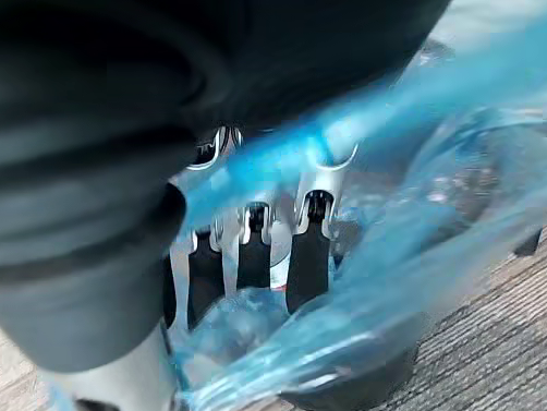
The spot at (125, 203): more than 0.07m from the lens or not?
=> No
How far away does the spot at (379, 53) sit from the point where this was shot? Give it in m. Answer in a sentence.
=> I'd say 0.067m.
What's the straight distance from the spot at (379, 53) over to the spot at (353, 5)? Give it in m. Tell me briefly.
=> Just about 0.018m.
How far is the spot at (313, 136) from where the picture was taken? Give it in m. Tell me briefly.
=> Around 0.095m.
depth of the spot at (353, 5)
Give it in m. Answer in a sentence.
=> The depth is 0.051m.
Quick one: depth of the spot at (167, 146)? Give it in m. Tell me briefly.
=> Depth: 0.061m.
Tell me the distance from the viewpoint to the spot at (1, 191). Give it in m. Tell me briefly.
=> Somewhere near 0.046m.
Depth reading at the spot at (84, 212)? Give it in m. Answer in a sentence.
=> It's 0.051m away.
